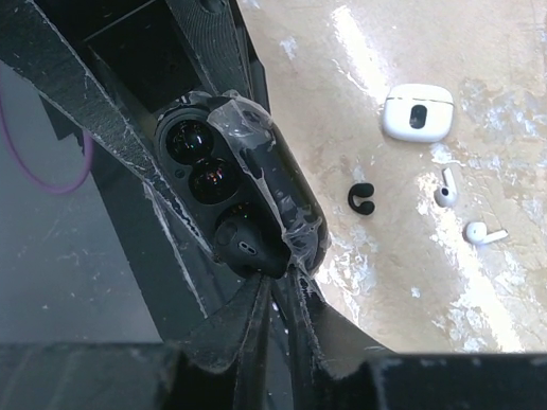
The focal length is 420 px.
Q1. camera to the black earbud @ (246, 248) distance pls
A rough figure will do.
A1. 14 cm.

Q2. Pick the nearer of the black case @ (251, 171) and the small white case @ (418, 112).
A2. The black case.

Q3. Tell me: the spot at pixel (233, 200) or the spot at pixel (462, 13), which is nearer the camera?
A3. The spot at pixel (233, 200).

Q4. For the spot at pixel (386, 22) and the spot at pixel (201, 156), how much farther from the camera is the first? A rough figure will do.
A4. 22 cm.

